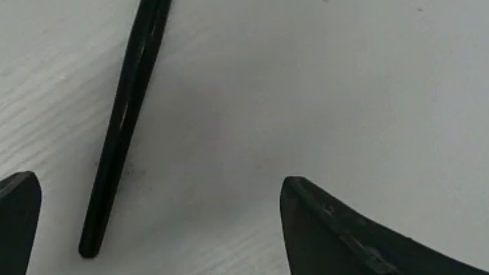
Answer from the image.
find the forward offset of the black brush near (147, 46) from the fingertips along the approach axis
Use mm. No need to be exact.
About 67mm.
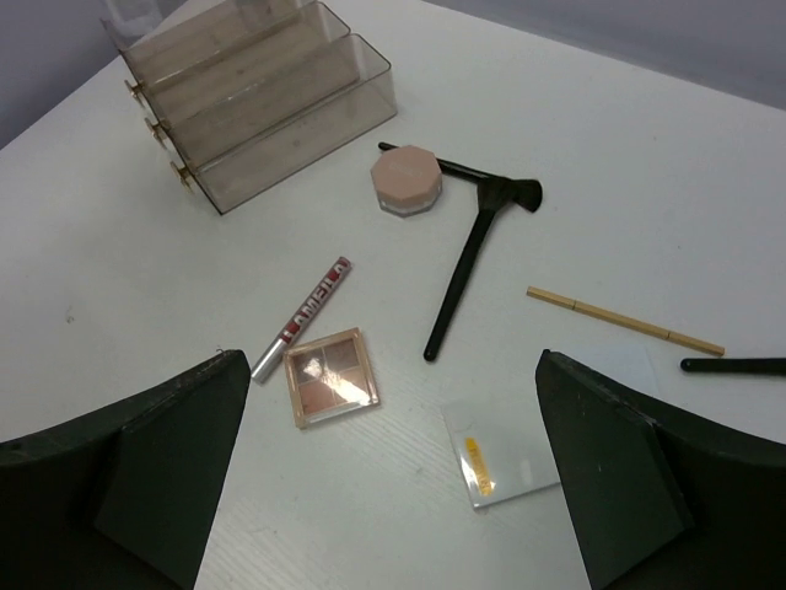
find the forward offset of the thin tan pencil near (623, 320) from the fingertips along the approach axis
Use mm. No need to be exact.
About 155mm.
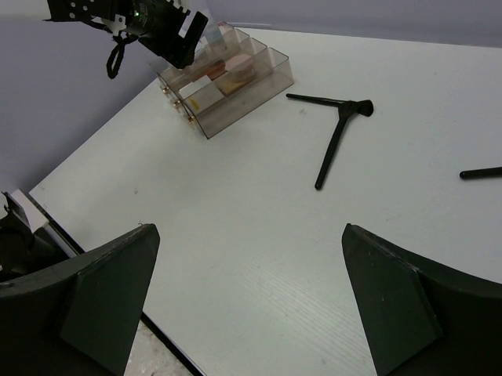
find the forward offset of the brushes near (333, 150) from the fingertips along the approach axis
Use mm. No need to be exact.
About 291mm.
